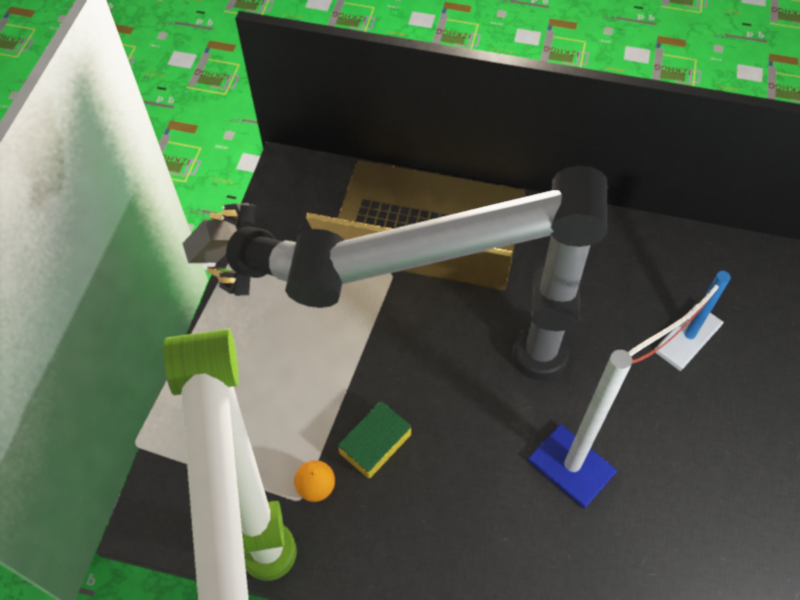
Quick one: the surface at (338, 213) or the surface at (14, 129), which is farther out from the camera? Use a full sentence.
Comparing how far the surface at (14, 129) and the surface at (338, 213) are from the camera, the farther is the surface at (338, 213).
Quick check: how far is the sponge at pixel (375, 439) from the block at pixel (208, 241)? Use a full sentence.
The distance from the sponge at pixel (375, 439) to the block at pixel (208, 241) is 0.41 m.
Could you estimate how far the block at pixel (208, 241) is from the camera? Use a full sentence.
The block at pixel (208, 241) has a depth from the camera of 1.30 m.
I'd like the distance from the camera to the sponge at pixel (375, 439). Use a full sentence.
The sponge at pixel (375, 439) has a depth from the camera of 1.40 m.
